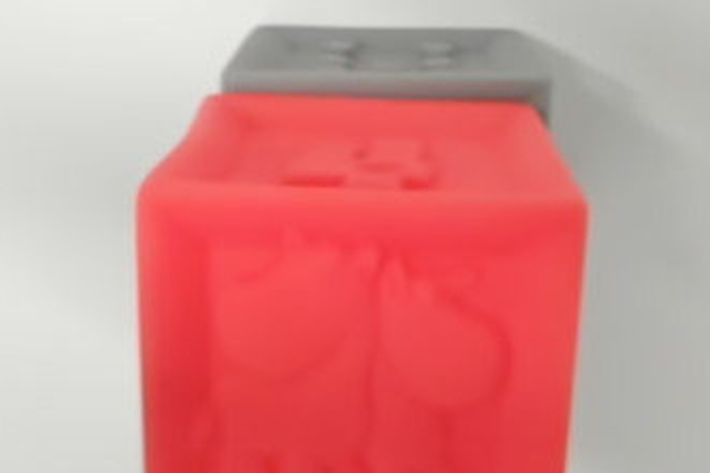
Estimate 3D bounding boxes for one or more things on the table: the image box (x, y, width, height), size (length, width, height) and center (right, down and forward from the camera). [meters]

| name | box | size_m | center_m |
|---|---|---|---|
| gray toy block | [222, 26, 330, 95] | [0.057, 0.008, 0.051] | [0.008, -0.034, 0.202] |

